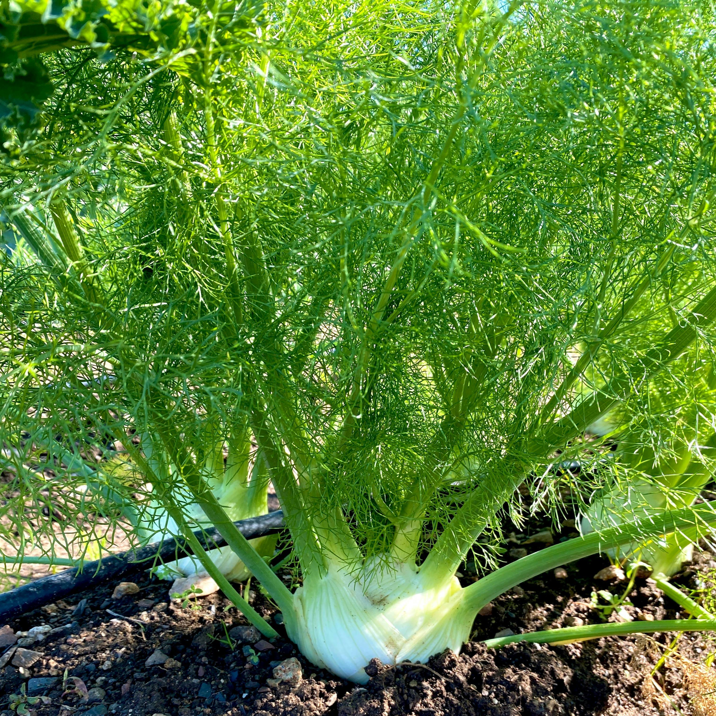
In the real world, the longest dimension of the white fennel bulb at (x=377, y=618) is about 11 centimeters.
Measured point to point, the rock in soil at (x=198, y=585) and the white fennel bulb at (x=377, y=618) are 14 centimeters apart.
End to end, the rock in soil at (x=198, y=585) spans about 3 centimeters.
